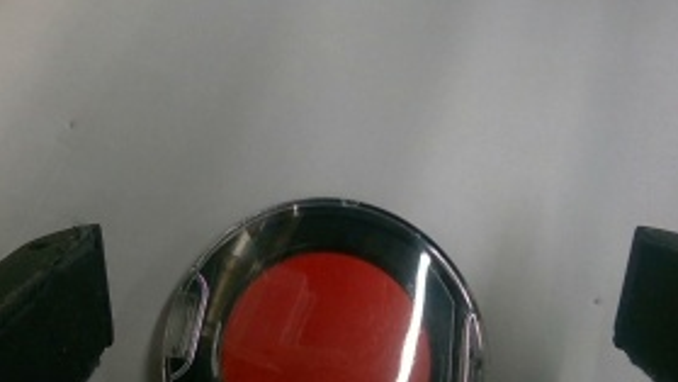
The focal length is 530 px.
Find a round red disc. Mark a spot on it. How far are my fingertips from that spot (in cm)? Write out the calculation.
Where the fingertips would meet: at (361, 244), depth ≈ 11.4 cm
Round red disc: at (324, 366), depth ≈ 10.3 cm
Ahead = object depth - fingertip depth = 10.3 - 11.4 = -1.1 cm
Right of the fingertips ≈ -0.8 cm
Down from the fingertips ≈ 2.3 cm
Distance = sqrt(ahead^2 + right^2 + down^2) = sqrt((-1.1)^2 + (-0.8)^2 + 2.3^2) = 2.7 cm
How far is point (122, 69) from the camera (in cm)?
13.4
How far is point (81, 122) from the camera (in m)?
0.128
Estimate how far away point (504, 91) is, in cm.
13.9
